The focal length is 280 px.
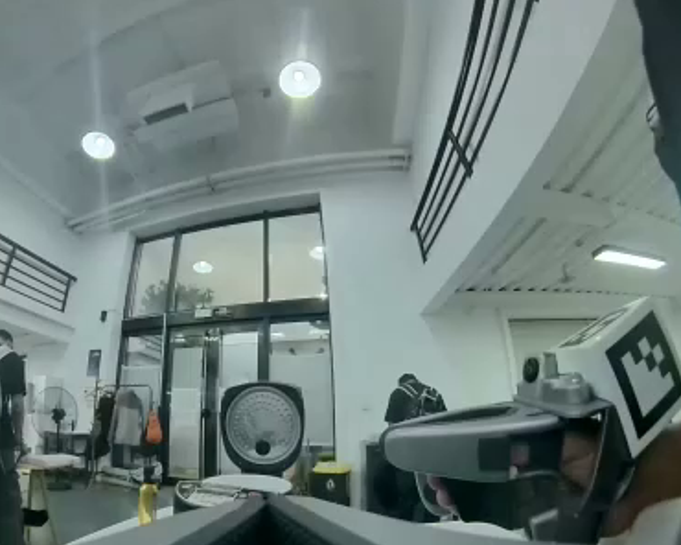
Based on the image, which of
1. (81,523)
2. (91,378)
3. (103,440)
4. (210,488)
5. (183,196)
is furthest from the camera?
(183,196)

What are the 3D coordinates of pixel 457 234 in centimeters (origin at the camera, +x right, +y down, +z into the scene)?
(107.8, -37.3, 268.7)

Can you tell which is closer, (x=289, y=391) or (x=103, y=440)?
(x=289, y=391)

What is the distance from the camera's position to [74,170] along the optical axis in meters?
3.898

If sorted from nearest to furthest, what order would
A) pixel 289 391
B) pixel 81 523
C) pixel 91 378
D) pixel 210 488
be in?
pixel 210 488, pixel 289 391, pixel 81 523, pixel 91 378

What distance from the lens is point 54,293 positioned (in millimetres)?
3317

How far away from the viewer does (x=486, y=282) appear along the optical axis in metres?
3.574

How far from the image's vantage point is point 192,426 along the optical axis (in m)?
3.089

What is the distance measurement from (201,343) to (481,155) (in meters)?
4.022

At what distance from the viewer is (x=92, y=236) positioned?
14.157 ft

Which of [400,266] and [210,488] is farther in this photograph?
[400,266]

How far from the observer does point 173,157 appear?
447.9 cm

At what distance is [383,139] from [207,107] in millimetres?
2645

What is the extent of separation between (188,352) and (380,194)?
3870 mm

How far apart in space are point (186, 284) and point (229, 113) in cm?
274.7

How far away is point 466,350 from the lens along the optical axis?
3490 mm

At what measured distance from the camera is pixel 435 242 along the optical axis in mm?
3441

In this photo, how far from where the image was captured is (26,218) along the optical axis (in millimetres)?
2970

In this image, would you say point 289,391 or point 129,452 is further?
point 129,452

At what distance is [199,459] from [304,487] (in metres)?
1.586

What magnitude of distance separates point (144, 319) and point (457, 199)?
4.625m

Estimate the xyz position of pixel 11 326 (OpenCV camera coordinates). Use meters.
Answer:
(-4.818, 0.416, 2.303)

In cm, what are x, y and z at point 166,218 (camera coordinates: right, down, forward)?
(-296.2, -112.6, 439.5)
